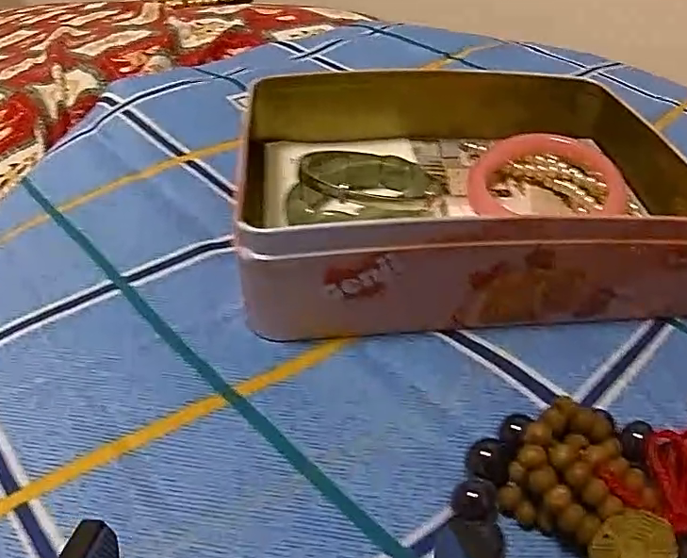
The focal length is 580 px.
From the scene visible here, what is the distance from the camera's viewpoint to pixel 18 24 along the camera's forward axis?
85.2 centimetres

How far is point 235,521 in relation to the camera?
5.73 inches

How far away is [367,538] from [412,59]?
0.36 metres

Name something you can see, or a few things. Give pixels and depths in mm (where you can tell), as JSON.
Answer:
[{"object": "green bangle", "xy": [353, 178]}, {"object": "pink bangle", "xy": [482, 176]}, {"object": "open pink tin", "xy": [476, 282], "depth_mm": 198}, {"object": "blue checked cloth", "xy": [127, 409], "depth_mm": 175}, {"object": "brass pendant", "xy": [631, 550], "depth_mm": 117}]

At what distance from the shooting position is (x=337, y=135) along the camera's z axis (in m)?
0.32

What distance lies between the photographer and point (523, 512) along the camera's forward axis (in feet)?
0.47

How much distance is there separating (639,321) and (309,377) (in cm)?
13.5

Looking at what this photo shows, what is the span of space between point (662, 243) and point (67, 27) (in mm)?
789

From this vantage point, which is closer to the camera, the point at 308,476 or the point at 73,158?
the point at 308,476

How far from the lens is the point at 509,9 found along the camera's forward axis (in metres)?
1.28

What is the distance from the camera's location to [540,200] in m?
0.28

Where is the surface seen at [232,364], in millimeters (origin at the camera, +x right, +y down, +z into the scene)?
(-38, 29, 197)

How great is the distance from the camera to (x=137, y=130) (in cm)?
32.6

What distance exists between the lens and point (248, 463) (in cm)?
16.3

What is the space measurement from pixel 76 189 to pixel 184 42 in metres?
0.28

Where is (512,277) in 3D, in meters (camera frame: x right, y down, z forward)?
(0.059, -0.002, 0.198)

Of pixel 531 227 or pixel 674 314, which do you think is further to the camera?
pixel 674 314
